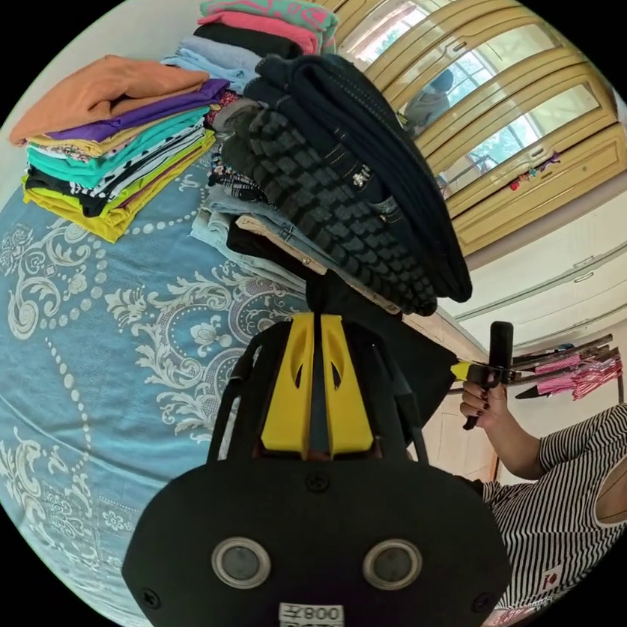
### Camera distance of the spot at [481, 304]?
Around 2.063 meters.

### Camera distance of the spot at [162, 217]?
Around 0.361 meters.

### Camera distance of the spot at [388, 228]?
Around 0.296 meters.

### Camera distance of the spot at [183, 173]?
Around 0.413 meters.

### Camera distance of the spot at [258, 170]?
Around 0.249 meters.

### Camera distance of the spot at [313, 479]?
Around 0.046 meters.

